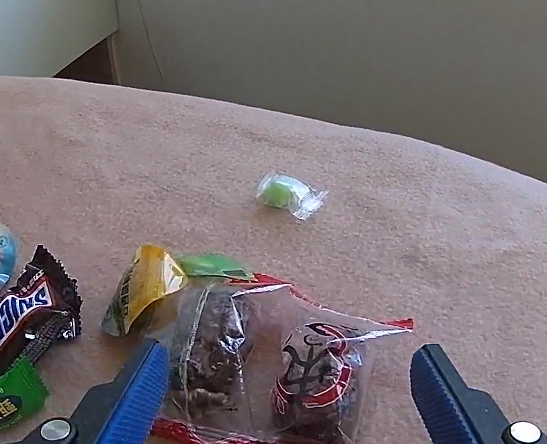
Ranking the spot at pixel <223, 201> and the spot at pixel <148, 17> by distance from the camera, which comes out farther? the spot at pixel <148, 17>
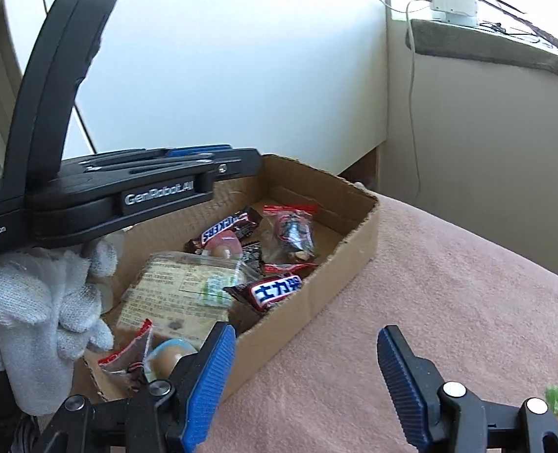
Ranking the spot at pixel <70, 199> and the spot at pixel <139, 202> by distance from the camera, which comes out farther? the spot at pixel <139, 202>
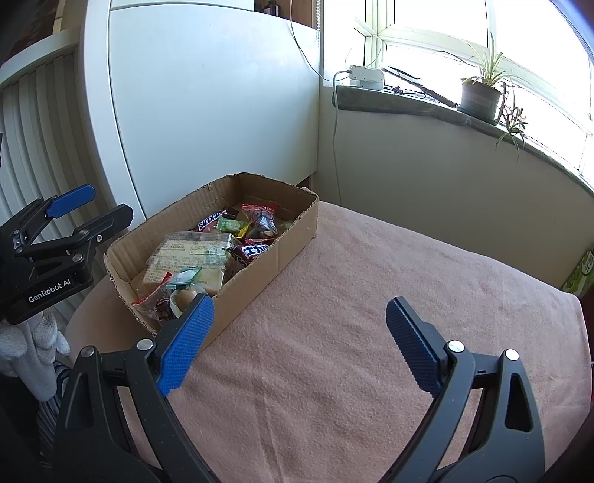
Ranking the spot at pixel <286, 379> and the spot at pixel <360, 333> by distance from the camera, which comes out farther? the spot at pixel <360, 333>
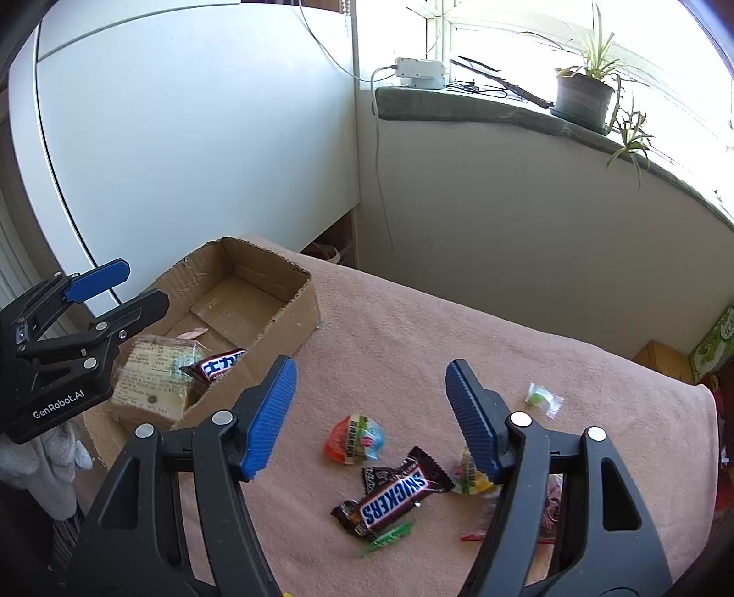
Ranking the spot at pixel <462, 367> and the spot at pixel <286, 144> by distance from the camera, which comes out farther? the spot at pixel <286, 144>
